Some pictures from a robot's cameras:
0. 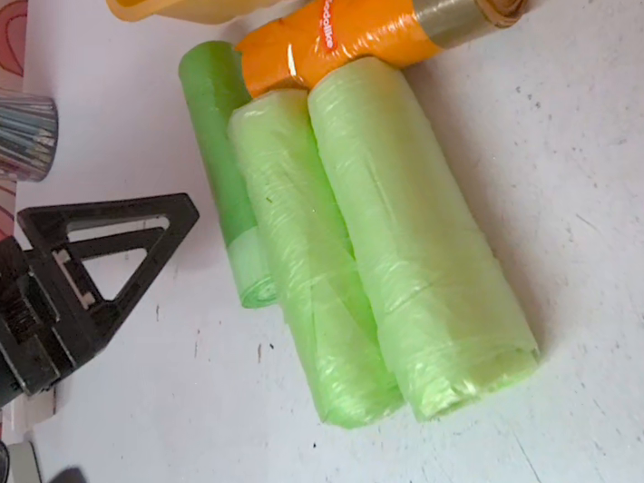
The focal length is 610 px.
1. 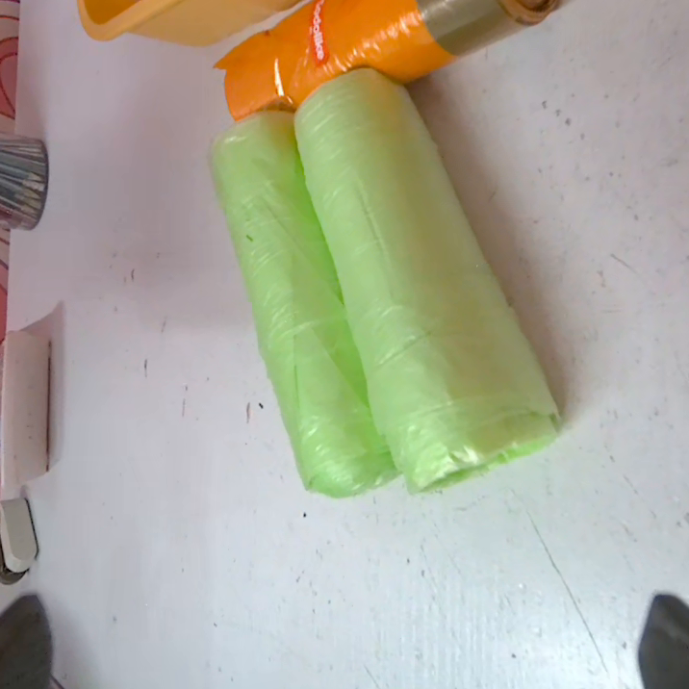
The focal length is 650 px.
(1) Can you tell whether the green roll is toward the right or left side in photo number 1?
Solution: right
